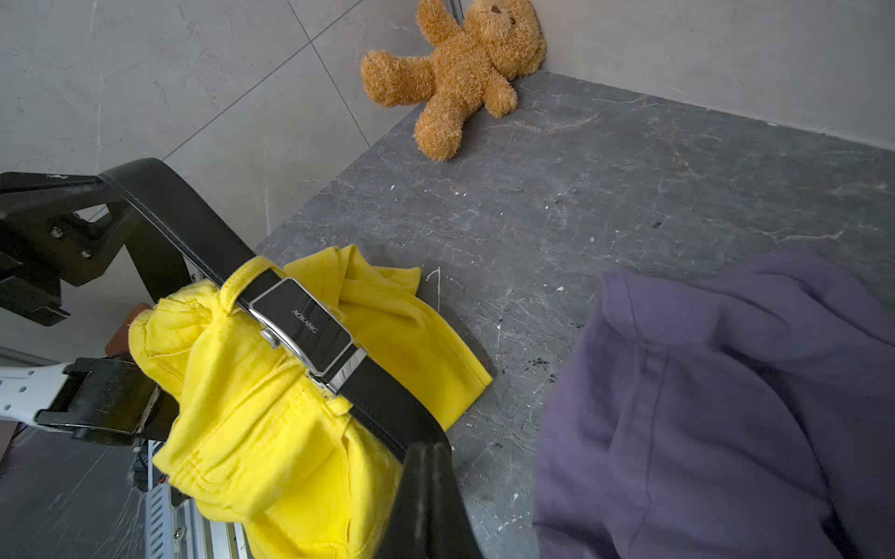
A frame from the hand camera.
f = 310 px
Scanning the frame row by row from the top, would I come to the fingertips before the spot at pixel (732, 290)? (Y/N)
N
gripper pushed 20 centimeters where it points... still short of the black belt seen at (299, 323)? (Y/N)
N
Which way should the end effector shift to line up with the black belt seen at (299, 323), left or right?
left
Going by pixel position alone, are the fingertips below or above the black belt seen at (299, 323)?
below
